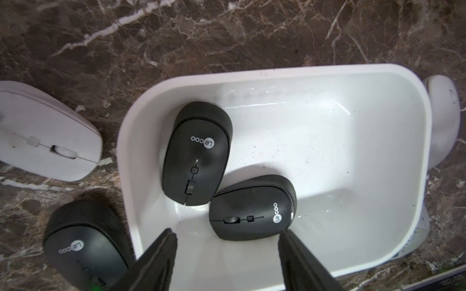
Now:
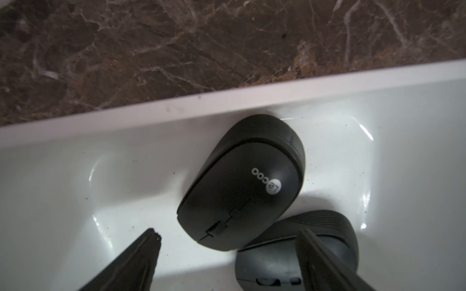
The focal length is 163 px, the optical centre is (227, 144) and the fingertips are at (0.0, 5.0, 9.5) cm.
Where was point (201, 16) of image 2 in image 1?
[249, 36]
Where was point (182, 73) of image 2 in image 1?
[234, 69]
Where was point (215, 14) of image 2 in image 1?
[256, 35]
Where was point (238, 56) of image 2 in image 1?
[268, 61]
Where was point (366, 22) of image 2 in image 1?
[344, 47]
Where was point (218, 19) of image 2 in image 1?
[258, 38]
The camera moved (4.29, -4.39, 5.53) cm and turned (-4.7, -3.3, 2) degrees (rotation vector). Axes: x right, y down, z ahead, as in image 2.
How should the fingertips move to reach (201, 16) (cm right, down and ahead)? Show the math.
In image 1: (249, 36)
Lens distortion: small
With the camera's turn undone = (249, 36) rotated by (4.7, 3.3, -2) degrees = (256, 14)
Shift in x = 256 − 201 = 55 px
Pixels from centre = 256 − 227 = 29 px
Depth = (focal length × move right − pixels from centre × move ahead) / shift = (163 × 4.29 − 29 × 5.53) / 55 = (699.27 − 160.37) / 55 = 538.9 / 55 = 9.8 cm
Right of the camera ≈ -1.6 cm
Down from the camera ≈ -7.2 cm
Offset = (right, down, depth) − fingertips = (-1.6, -7.2, 9.8) − (0.0, 5.0, 9.5) = (-1.6, -12.2, 0.3) cm
Between the fingers? no
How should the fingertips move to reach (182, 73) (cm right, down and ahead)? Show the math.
In image 1: (234, 69)
Lens distortion: small
With the camera's turn undone = (234, 69) rotated by (4.7, 3.3, -2) degrees = (241, 51)
Shift in x = 241 − 182 = 59 px
Pixels from centre = 241 − 227 = 14 px
Depth = (focal length × move right − pixels from centre × move ahead) / shift = (163 × 4.29 − 14 × 5.53) / 59 = (699.27 − 77.42) / 59 = 621.85 / 59 = 10.5 cm
Right of the camera ≈ -2.9 cm
Down from the camera ≈ -4.3 cm
Offset = (right, down, depth) − fingertips = (-2.9, -4.3, 10.5) − (0.0, 5.0, 9.5) = (-2.9, -9.3, 1.0) cm
Between the fingers? no
